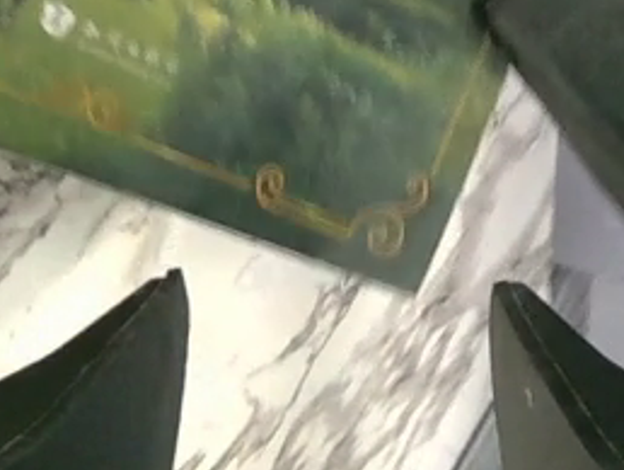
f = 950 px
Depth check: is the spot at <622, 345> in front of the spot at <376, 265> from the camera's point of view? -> No
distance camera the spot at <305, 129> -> ~6.7in
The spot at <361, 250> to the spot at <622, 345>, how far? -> ~20.8in
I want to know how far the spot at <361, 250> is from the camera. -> ~7.1in
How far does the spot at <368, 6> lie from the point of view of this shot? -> ~6.7in
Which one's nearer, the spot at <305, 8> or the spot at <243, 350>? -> The spot at <305, 8>
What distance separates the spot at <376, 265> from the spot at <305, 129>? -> ~1.2in
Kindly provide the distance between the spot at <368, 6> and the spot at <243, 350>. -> ~5.5in
